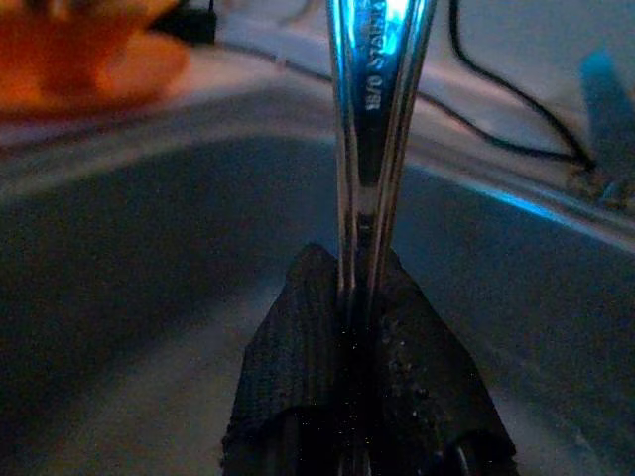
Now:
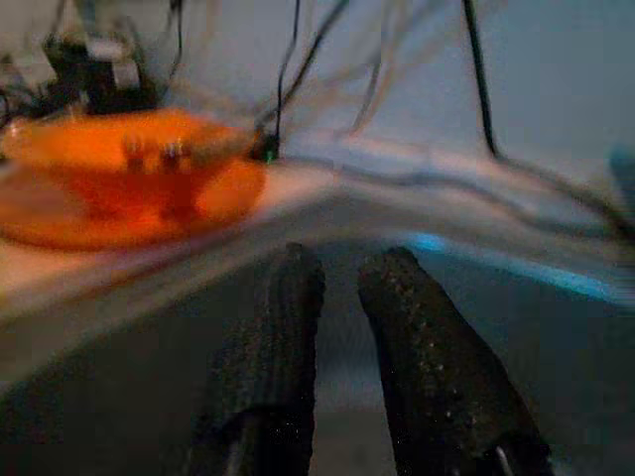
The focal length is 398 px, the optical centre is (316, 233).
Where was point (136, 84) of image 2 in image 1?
out of view
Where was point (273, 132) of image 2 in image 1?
[205, 7]
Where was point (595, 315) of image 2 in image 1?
[533, 240]
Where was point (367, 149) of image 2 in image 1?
[316, 40]
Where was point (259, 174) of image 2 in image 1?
[182, 55]
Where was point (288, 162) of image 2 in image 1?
[222, 47]
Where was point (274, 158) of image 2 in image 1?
[208, 43]
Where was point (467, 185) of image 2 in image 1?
[422, 92]
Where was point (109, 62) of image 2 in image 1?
out of view
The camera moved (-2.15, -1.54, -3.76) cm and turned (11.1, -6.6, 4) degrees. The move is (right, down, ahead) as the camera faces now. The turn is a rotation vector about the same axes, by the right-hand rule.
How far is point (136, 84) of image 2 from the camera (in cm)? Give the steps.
Match in image 1: out of view, so can't triangulate
Estimated depth ~ 61.3 cm
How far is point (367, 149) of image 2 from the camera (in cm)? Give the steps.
Match in image 1: (316, 40)
Lens distortion: small
With the camera's turn undone = (316, 40) rotated by (-11.1, 6.6, -4) degrees = (350, 126)
Parallax in y = 126 - 149 = -23 px
Pixels from centre = 126 - 233 = -107 px
Depth = (focal length * move down - pixels from centre * move ahead) / parallax = (398 * (-1.54) - (-107) * (-3.76)) / (-23) = (-612.92 - 402.32) / (-23) = -1015.24 / (-23) = 44.1 cm
